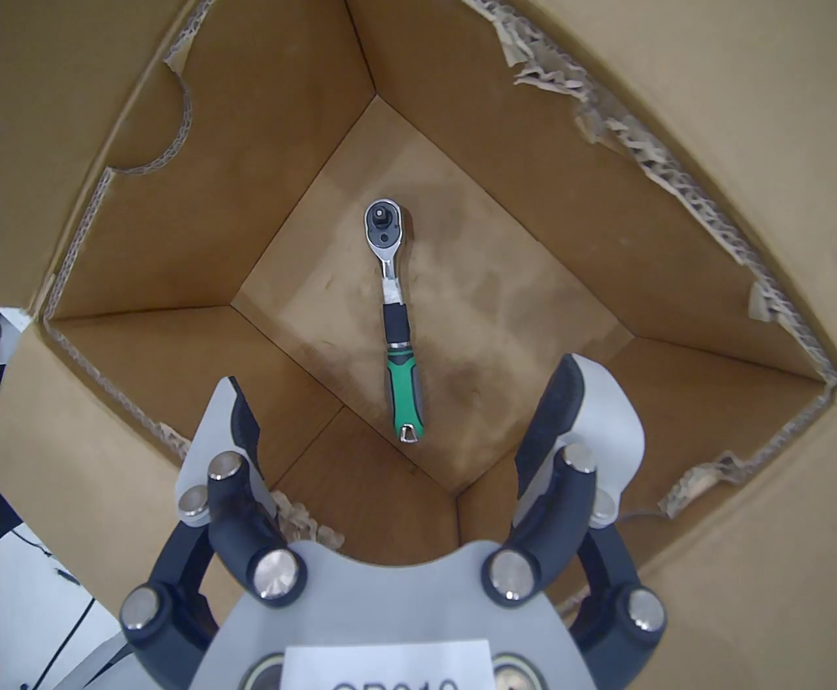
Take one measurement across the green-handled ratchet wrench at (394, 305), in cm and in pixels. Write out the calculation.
Real span: about 20.8 cm
Opposite edges: (381, 199), (413, 442)
Apparent span = sqrt((413 - 381)^2 + (442 - 199)^2) = 245 px
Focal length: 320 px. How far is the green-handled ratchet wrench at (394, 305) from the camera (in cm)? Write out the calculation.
Distance = focal length * real span / apparent span = 320 * 20.8 / 245 = 27.2 cm
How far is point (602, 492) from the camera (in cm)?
7.9
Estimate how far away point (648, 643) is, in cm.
5.7
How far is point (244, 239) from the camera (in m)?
0.25
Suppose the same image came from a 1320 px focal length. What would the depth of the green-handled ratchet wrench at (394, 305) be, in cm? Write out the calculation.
Distance = focal length * real span / apparent span = 1320 * 20.8 / 245 = 112.1 cm
